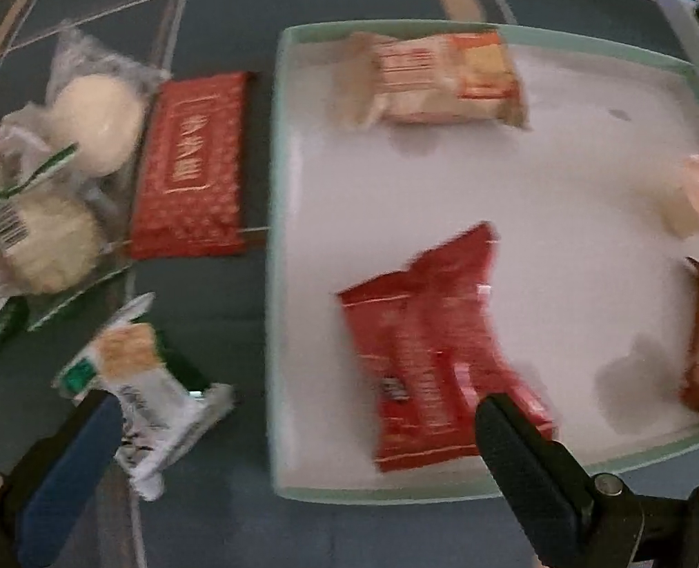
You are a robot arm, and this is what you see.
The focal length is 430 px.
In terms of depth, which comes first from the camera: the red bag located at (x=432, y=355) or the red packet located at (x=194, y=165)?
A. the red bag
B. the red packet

A

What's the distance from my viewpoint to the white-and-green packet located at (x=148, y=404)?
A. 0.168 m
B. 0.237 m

A

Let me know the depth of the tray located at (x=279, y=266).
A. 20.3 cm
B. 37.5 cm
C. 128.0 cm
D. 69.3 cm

A

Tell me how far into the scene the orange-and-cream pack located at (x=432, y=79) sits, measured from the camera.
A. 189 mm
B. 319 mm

A

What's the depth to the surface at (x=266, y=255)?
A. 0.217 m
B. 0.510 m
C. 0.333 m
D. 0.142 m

A

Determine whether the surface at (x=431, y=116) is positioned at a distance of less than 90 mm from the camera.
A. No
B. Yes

A

